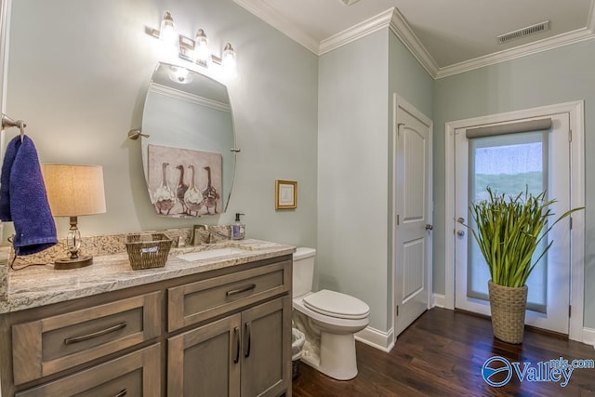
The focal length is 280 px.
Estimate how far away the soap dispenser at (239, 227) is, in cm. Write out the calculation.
Opposite edges: (238, 212), (237, 239)
Physical span ≈ 18.9 cm
Span in the image = sqrt((238 - 237)^2 + (239 - 212)^2) = 27 px
Depth = focal length * physical span / span in the image = 280 * 18.9 / 27 = 196.0 cm
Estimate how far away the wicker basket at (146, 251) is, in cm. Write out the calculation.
Opposite edges: (125, 244), (172, 244)
Physical span ≈ 18.8 cm
Span in the image = 172 - 125 = 47 px
Depth = focal length * physical span / span in the image = 280 * 18.8 / 47 = 112.0 cm
